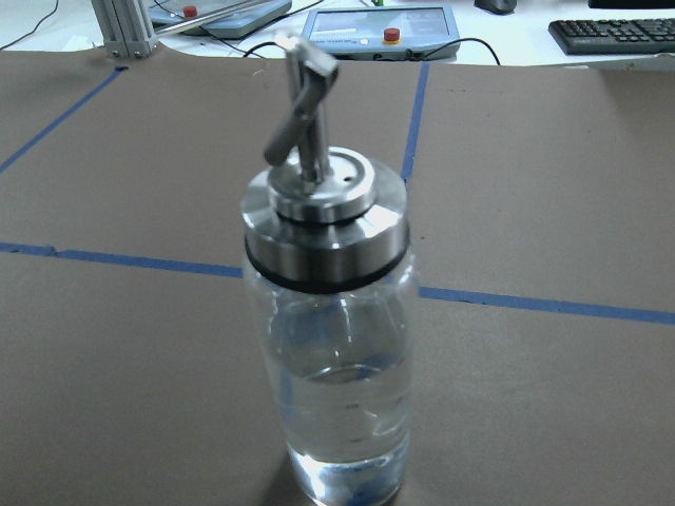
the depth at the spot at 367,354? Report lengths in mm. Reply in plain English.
From where the picture was taken, the spot at 367,354 is about 162 mm away.
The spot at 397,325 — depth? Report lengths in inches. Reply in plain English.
From the viewpoint of this photo, the spot at 397,325 is 6.4 in away.
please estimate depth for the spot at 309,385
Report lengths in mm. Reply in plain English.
The depth of the spot at 309,385 is 169 mm.
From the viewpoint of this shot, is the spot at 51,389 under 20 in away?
Yes
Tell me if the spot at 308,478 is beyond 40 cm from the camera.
No
